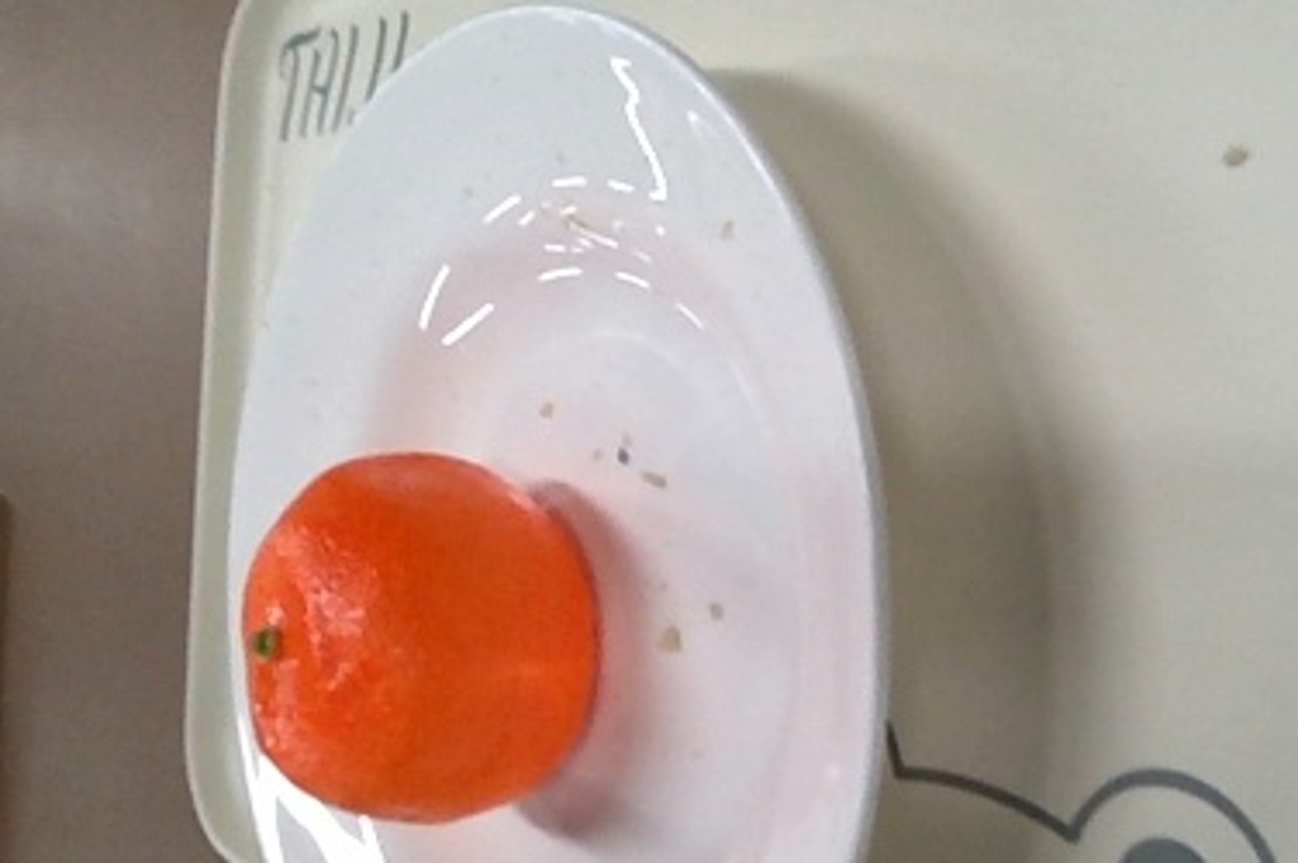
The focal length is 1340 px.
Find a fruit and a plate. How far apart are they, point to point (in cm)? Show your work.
Fruit: at (415, 619), depth ≈ 23.0 cm
Plate: at (554, 277), depth ≈ 26.0 cm
Offset in the image plane ≈ 6.8 cm
Depth offset = 26.0 - 23.0 = 3.0 cm
Total distance = √(offset in the image plane² + depth offset²) = √(6.8² + 3.0²) = 7.4 cm
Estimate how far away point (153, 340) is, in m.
0.48
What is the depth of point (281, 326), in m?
0.32
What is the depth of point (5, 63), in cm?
61.8
